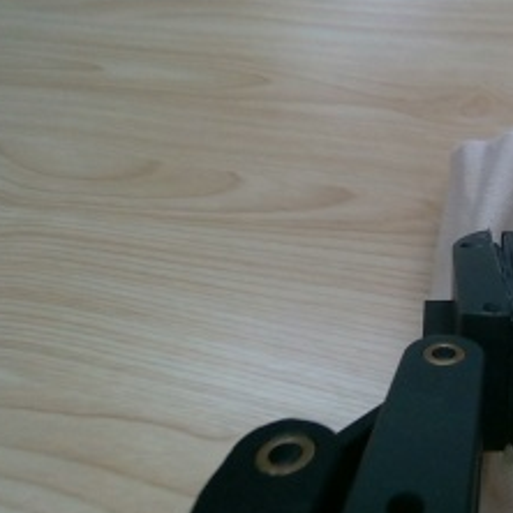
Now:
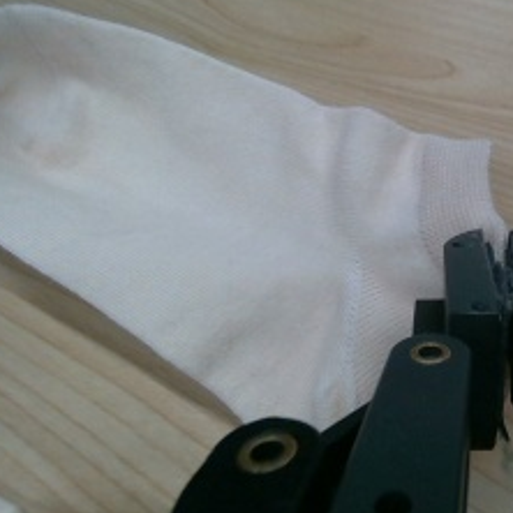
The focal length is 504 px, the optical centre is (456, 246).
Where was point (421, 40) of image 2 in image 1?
[210, 156]
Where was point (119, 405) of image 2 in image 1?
out of view
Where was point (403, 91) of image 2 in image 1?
[191, 212]
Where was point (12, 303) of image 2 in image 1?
out of view
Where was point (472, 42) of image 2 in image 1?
[256, 149]
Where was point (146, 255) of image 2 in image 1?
out of view
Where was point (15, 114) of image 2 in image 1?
out of view
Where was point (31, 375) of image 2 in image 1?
out of view
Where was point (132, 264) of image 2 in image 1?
out of view
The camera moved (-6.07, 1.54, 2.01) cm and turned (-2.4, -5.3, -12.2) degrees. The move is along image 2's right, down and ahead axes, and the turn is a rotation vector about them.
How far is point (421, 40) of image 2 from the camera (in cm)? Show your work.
Same point in image 1: (210, 156)
Lens distortion: small
Without the rotation = (210, 156) rotated by (2.4, 5.3, 12.2) degrees = (289, 94)
Disparity in x = 289 − 421 = -132 px
Pixels from centre = 289 − 456 = -167 px
Depth = (focal length × move right − pixels from centre × move ahead) ÷ disparity = (504 × (-6.07) − (-167) × 2.01) ÷ (-132) = (-3059.28 − (-335.67)) ÷ (-132) = -2723.61 ÷ (-132) = 20.6 cm
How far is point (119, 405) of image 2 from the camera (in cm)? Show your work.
Same point in image 1: out of view, so can't triangulate
Depth by eye ≈ 12.6 cm
